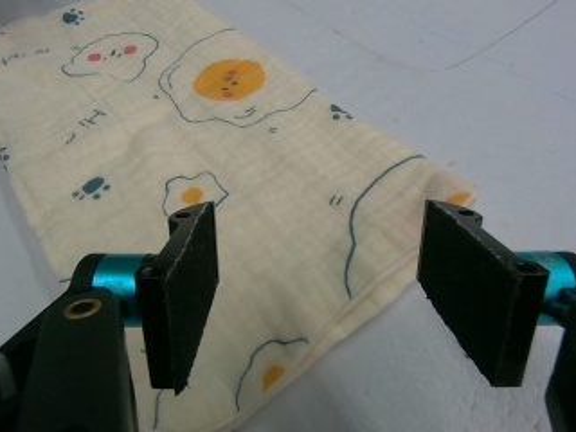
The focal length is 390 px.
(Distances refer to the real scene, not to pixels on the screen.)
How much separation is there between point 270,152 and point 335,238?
0.181 feet

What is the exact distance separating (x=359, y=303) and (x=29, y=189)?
163 mm

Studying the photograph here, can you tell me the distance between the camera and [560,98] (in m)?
0.188

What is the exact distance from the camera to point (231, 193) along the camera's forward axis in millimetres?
172

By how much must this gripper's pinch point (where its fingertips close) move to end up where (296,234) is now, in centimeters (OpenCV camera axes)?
(-0.3, 0.1, 4.5)

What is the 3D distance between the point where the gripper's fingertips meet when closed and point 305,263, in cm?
3.9

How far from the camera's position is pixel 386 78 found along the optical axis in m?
0.207

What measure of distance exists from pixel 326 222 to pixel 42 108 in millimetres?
180

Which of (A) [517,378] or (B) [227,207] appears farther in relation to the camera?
(B) [227,207]

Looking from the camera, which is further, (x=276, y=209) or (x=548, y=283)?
(x=276, y=209)

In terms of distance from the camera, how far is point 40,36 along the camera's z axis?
263 millimetres

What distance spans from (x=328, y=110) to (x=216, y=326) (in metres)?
0.110

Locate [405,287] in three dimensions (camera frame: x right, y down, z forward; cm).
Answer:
(4.2, 2.5, 14.1)

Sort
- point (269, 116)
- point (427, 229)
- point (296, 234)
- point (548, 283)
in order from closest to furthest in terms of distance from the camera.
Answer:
point (548, 283)
point (427, 229)
point (296, 234)
point (269, 116)

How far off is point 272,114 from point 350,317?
0.107 m

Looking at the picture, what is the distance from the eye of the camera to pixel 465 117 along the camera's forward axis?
0.186 metres

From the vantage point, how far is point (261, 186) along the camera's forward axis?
6.82 inches

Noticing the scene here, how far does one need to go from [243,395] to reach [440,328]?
0.225 ft

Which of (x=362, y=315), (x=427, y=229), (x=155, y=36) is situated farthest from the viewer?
(x=155, y=36)

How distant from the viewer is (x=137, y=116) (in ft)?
0.683

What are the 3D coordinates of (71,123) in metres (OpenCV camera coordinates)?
(-0.119, -0.051, 0.210)

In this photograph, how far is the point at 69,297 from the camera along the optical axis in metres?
0.066

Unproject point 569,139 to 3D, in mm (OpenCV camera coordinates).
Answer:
(123, -34, 173)

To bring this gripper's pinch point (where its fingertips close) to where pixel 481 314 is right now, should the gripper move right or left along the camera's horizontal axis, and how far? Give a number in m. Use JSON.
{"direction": "right", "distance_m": 0.032}

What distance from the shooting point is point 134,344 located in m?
0.128

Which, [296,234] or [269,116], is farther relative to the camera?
[269,116]

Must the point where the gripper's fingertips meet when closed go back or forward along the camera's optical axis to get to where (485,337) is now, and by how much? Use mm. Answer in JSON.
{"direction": "back", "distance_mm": 36}
